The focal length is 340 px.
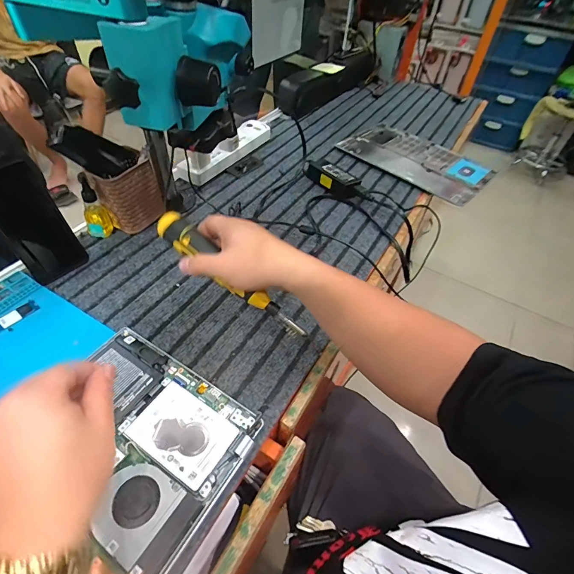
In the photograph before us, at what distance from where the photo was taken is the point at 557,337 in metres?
1.351

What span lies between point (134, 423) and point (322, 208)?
1.522ft

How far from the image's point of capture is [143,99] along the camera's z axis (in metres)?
0.382

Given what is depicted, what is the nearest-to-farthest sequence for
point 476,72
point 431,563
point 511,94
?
1. point 431,563
2. point 476,72
3. point 511,94

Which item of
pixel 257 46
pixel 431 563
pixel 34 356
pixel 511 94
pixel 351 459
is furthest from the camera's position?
pixel 511 94

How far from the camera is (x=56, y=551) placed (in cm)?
19.7

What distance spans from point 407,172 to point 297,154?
24.4 cm

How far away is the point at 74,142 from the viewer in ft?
1.484

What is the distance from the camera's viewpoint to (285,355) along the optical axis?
1.459 feet

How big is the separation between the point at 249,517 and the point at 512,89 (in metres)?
2.065

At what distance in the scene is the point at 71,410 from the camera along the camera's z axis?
23.9 cm

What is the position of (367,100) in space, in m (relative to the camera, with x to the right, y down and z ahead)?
(0.225, -0.523, 0.964)

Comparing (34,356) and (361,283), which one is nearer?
(361,283)

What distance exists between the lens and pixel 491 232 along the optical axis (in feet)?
5.609

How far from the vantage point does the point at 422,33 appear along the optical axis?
101.0 centimetres

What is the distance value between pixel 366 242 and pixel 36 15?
508 millimetres

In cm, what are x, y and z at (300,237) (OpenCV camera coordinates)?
(2.4, -8.4, 58.4)

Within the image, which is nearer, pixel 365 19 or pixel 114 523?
pixel 114 523

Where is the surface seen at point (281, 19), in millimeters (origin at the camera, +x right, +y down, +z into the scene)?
(-13, -598, 766)

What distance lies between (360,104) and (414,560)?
3.255ft

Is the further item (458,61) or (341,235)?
(458,61)

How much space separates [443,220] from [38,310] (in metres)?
1.620

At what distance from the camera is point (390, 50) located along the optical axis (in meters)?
1.004
